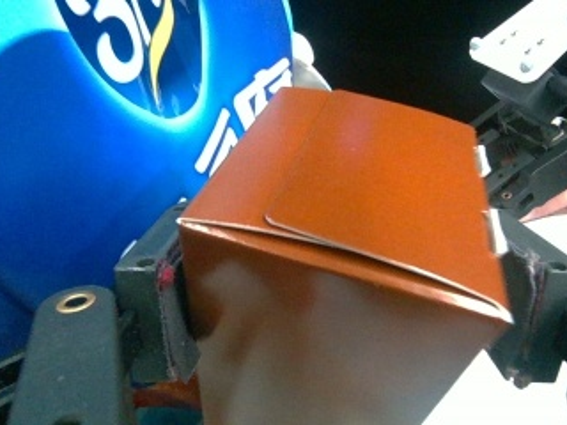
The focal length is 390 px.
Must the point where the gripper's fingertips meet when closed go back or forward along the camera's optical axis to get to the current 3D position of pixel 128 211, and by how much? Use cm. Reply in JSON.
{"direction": "back", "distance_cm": 2.3}

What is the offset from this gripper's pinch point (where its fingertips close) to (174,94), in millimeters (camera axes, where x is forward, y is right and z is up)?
(-6, -43, 34)

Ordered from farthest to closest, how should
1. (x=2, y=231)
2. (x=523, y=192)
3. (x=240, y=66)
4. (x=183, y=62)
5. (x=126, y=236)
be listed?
(x=523, y=192), (x=240, y=66), (x=183, y=62), (x=126, y=236), (x=2, y=231)

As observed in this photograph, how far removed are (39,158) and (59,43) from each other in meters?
0.021

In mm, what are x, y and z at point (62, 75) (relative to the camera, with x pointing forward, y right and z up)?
(71, -40, 25)

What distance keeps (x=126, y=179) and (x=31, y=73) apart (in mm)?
28

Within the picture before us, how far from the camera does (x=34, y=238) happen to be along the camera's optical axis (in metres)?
0.069

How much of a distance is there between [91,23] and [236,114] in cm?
6.8

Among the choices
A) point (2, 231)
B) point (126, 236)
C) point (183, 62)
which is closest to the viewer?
point (2, 231)

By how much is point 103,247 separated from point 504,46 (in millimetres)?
231

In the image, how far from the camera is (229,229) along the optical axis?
0.209ft

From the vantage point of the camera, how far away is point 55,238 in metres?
0.073

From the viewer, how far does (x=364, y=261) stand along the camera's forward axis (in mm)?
62

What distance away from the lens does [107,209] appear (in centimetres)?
8.3

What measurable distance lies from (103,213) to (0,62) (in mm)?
32

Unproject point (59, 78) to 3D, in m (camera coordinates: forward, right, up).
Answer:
(0.071, -0.040, 0.024)

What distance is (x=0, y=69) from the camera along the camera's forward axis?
2.40 inches

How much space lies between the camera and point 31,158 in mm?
66

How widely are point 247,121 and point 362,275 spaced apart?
10.3cm

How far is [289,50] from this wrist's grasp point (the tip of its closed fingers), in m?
0.094

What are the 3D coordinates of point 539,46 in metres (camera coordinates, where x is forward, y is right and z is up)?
(0.198, 0.136, 0.088)

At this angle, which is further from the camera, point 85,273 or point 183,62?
point 183,62

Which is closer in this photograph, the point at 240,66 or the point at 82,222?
the point at 82,222

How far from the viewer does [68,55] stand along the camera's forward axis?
0.072 meters

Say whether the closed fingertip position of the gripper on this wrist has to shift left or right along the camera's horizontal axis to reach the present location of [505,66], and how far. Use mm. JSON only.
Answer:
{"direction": "right", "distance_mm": 107}

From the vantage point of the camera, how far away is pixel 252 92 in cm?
14.9
